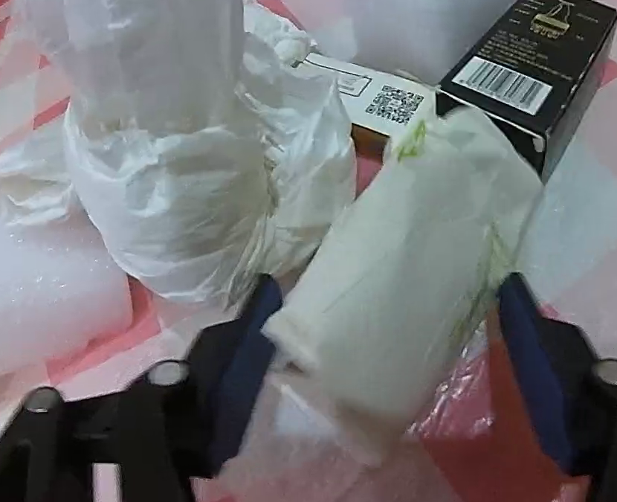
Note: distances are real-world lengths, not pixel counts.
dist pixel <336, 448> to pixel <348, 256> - 63 mm
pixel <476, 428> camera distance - 116 mm
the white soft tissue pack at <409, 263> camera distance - 96 mm
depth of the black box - 122 mm
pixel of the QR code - <386, 107>
